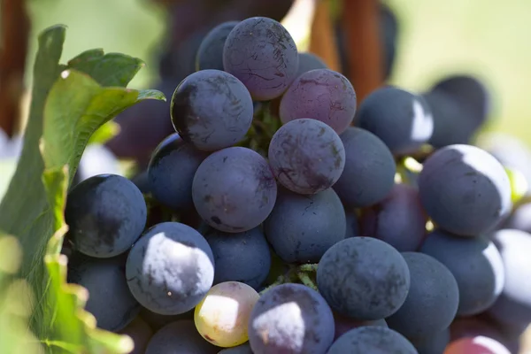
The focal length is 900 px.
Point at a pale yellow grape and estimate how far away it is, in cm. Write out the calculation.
Pixel: (226, 313)
Endpoints: (210, 342), (242, 283)
Size in the image = sqrt((242 - 210)^2 + (342 - 283)^2) = 67 px
True size: about 1.0 cm
Depth = focal length * true size / size in the image = 900 * 1.0 / 67 = 13.4 cm
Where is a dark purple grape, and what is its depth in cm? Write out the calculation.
Pixel: (464, 189)
Endpoints: (427, 158), (498, 219)
Size in the image = sqrt((498 - 427)^2 + (219 - 158)^2) = 94 px
True size: about 1.6 cm
Depth = focal length * true size / size in the image = 900 * 1.6 / 94 = 15.3 cm
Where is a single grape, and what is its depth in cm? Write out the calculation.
Pixel: (170, 268)
Endpoints: (155, 311), (185, 225)
Size in the image = sqrt((185 - 155)^2 + (311 - 225)^2) = 91 px
True size: about 1.4 cm
Depth = focal length * true size / size in the image = 900 * 1.4 / 91 = 13.8 cm
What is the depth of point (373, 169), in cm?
15.3
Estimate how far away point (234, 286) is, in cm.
14.0
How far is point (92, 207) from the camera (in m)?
0.136
